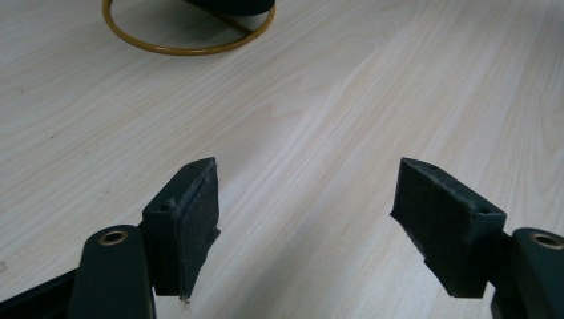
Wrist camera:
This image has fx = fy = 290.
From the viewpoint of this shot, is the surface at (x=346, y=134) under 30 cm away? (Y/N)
Y
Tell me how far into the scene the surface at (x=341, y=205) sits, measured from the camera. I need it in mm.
roughly 180 mm
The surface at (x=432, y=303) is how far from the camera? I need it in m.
roughly 0.153 m
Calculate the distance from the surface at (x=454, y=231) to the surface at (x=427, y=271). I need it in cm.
roughly 10.5 cm
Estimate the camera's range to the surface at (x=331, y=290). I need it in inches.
roughly 6.0 in
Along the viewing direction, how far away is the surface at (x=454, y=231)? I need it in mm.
roughly 76 mm
